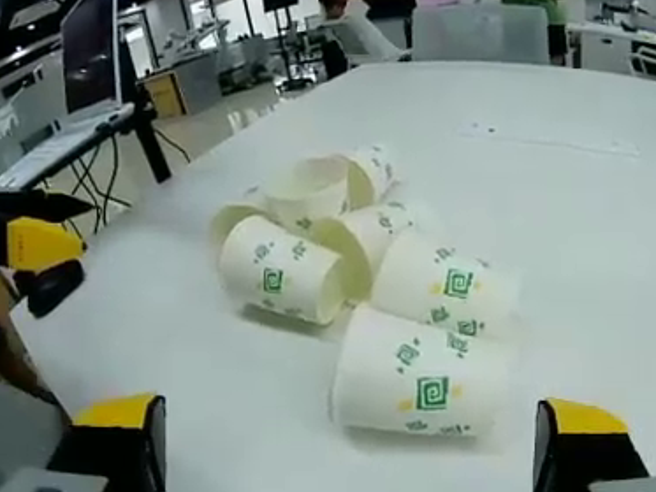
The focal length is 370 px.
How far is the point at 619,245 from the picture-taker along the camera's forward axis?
0.260 meters

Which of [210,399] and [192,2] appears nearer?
[210,399]

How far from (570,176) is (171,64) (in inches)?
198.59

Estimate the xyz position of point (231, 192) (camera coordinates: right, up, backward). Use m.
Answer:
(-0.136, 0.074, -0.500)

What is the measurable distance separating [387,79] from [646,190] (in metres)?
0.734

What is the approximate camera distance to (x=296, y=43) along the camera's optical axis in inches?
169.46

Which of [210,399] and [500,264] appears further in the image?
[500,264]

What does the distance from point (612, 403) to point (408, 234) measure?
177 millimetres

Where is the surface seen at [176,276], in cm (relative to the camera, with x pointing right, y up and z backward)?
(-15.9, -3.4, -36.3)

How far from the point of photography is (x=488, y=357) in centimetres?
16.8

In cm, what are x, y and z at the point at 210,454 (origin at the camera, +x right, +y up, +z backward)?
(-7.6, -13.4, -20.1)

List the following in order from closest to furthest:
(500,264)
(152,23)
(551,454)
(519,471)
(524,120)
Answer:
(551,454) → (519,471) → (500,264) → (524,120) → (152,23)

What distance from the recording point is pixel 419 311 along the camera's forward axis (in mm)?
216

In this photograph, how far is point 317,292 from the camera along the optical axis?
253 mm

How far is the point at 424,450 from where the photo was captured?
180 mm

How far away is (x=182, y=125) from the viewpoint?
388.2 cm

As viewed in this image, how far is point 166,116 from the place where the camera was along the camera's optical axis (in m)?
4.325

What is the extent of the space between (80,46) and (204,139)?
2.801 meters

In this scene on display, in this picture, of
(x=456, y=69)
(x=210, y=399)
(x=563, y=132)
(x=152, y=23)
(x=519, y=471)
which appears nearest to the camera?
(x=519, y=471)

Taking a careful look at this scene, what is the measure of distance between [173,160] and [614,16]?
16.372 ft

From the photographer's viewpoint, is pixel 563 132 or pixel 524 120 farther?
pixel 524 120

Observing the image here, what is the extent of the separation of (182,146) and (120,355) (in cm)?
324.2

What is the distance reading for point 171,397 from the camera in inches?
9.51
